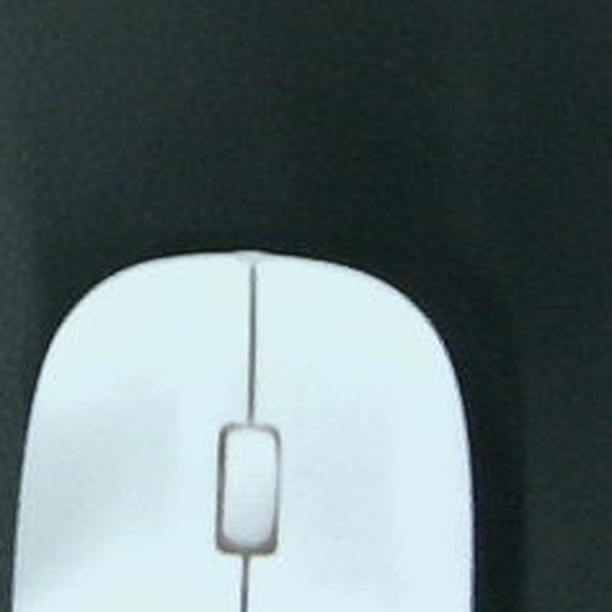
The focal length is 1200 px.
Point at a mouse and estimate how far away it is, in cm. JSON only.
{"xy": [246, 528], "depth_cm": 14.8}
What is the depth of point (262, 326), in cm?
15.0
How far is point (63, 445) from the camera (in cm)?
15.0
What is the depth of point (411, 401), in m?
0.15
